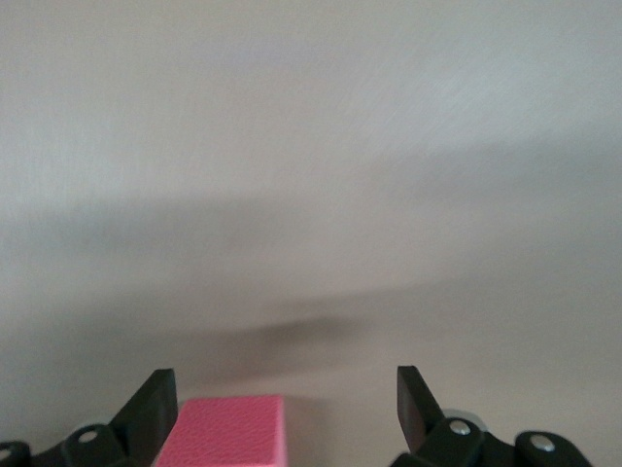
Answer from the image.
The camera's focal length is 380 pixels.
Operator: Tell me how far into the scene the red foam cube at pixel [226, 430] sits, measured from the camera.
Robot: It's about 21.0 centimetres away.
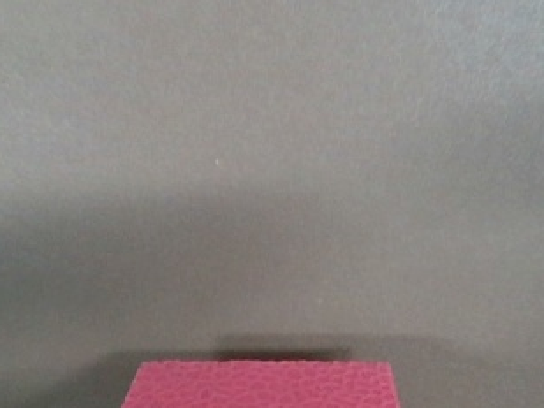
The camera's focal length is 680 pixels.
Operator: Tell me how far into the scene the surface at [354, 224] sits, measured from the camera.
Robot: It's about 18.7 centimetres away.
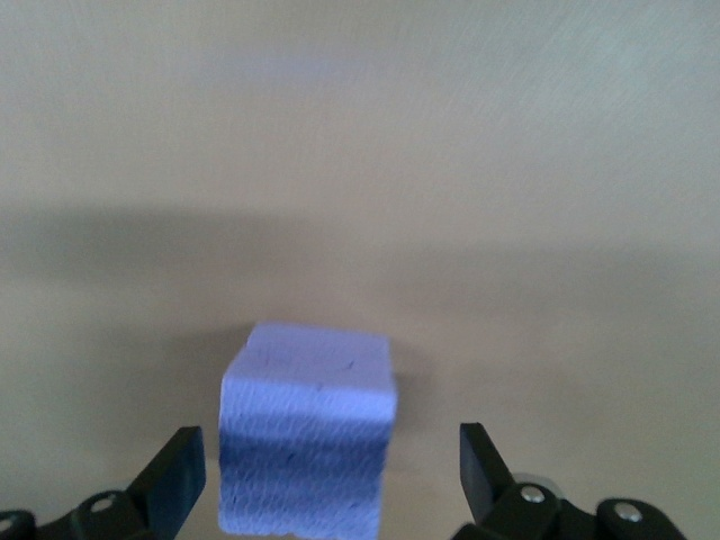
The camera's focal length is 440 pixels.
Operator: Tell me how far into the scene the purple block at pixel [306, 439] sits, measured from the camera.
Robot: It's about 13.8 centimetres away.
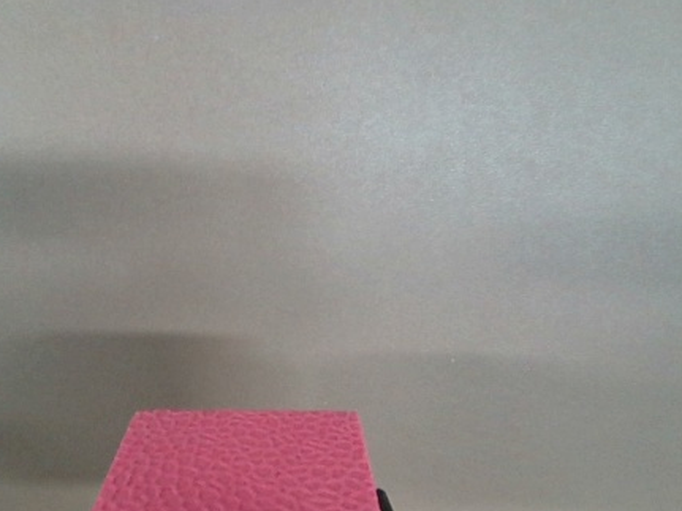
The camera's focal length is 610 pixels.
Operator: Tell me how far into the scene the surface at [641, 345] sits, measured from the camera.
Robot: It's about 28.7 centimetres away.
